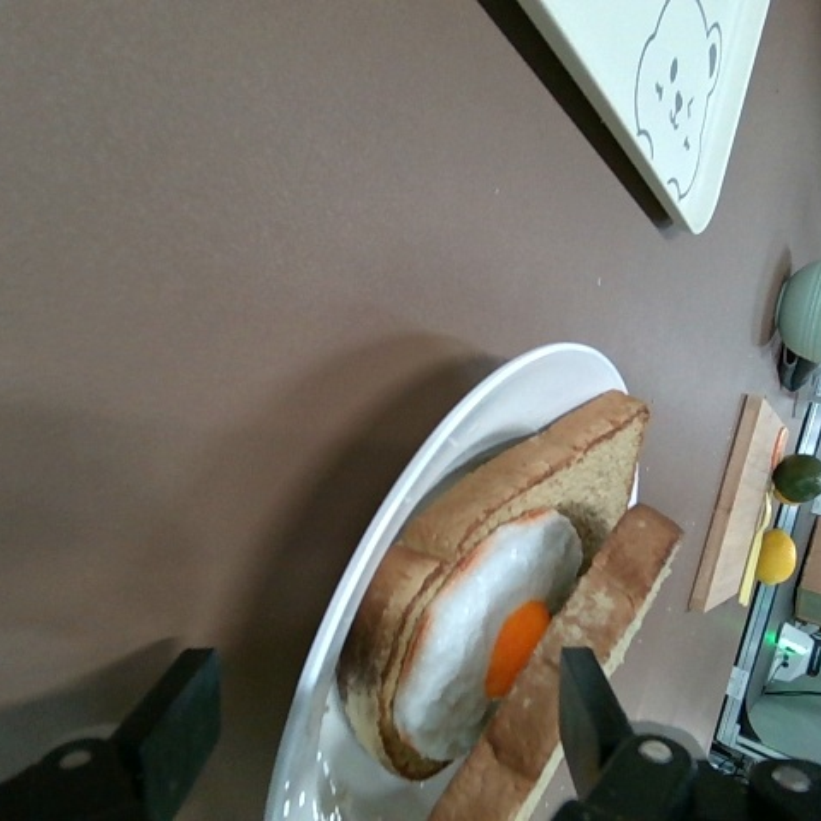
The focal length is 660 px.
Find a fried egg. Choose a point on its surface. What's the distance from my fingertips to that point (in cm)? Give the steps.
Where the fingertips would meet: pixel (389, 668), depth ≈ 16.4 cm
Fried egg: pixel (503, 625), depth ≈ 19.5 cm
Forward = object depth - fingertip depth = 19.5 - 16.4 = 3.1 cm
Right of the fingertips ≈ 3.2 cm
Down from the fingertips ≈ -0.1 cm
Straight-line distance = sqrt(forward^2 + right^2 + down^2) = sqrt(3.1^2 + 3.2^2 + (-0.1)^2) = 4.5 cm
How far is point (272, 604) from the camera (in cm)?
17.3
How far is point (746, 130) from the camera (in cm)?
45.9
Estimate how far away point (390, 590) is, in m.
0.16
